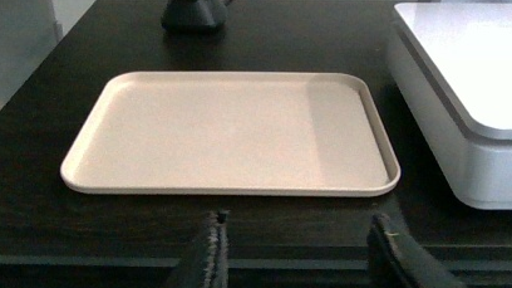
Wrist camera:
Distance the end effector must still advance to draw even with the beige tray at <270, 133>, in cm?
35.8 cm more.
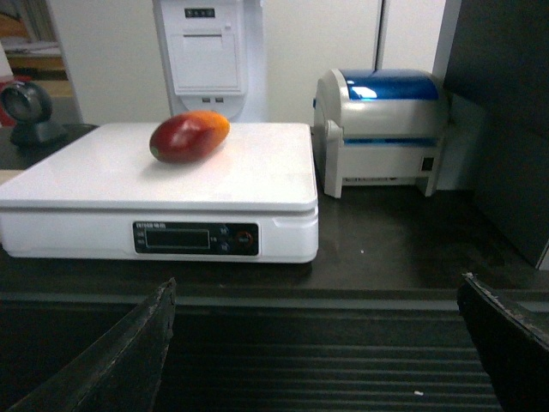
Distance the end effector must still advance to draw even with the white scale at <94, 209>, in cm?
23.4 cm more.
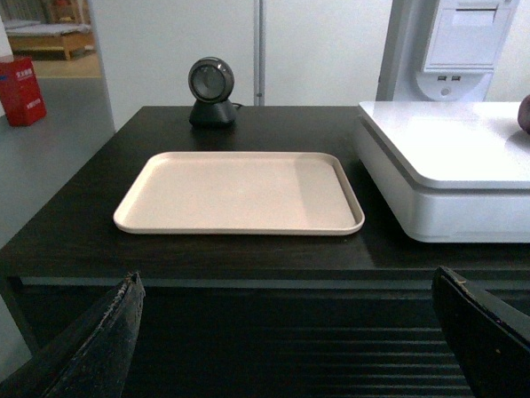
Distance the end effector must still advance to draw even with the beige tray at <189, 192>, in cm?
36.5 cm more.
